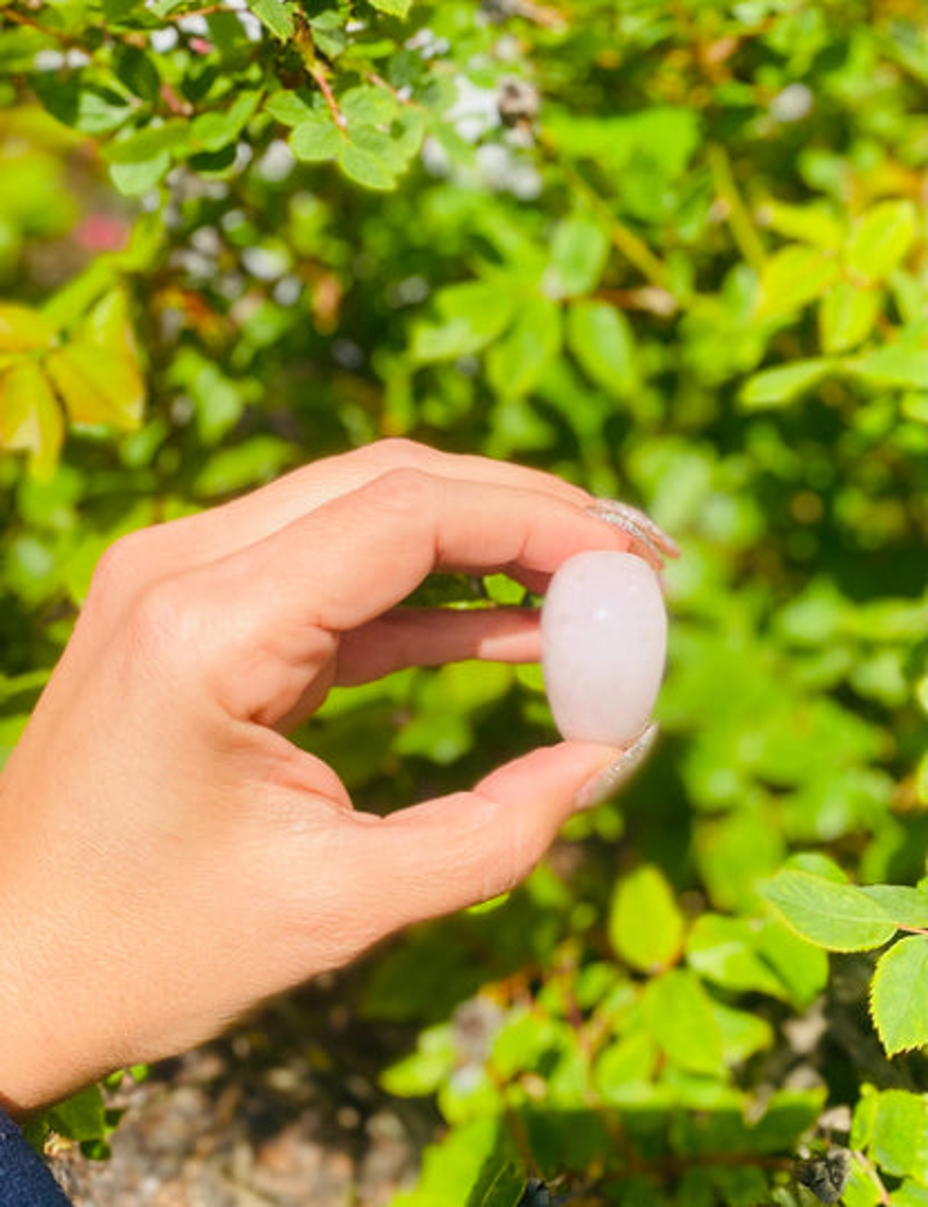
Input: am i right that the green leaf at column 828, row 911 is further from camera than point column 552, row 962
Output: no
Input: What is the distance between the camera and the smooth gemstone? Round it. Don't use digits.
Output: thirty-one centimetres
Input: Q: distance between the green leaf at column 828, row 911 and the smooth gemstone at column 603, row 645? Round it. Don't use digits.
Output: six centimetres
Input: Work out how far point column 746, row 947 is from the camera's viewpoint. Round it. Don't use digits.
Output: thirty-seven centimetres
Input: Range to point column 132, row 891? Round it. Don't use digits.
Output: thirty centimetres
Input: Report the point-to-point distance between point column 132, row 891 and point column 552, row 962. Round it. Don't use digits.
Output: fifteen centimetres
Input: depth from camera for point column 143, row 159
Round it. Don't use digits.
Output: thirty-three centimetres
